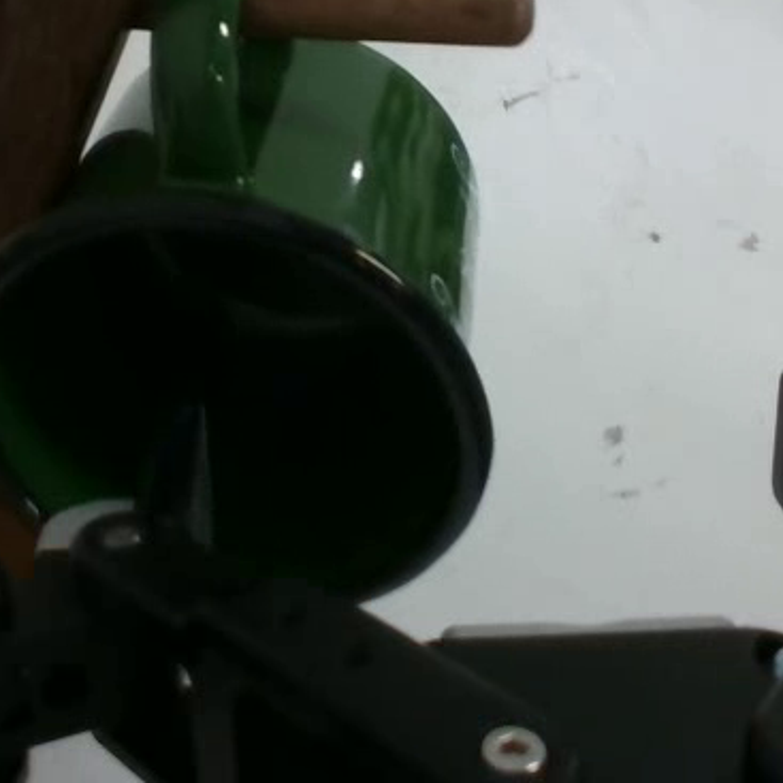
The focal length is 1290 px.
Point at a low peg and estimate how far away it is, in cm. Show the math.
Location: (382, 9)
Edge pixels: (244, 4), (534, 15)
Size in the image = sqrt((534 - 244)**2 + (15 - 4)**2) = 290 px
True size ~ 4.4 cm
Distance from the camera = focal length * true size / size in the image = 1290 * 4.4 / 290 = 19.6 cm
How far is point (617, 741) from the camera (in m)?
0.101
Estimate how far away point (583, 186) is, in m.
0.468
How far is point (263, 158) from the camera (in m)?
0.203
